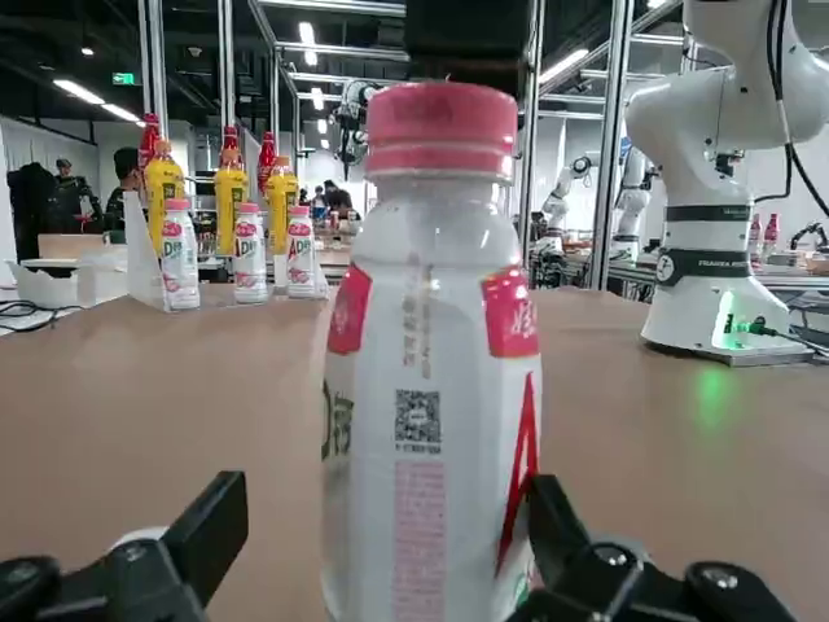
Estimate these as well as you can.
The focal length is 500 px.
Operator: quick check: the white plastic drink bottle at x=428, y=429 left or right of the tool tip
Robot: For the white plastic drink bottle at x=428, y=429, it's right.
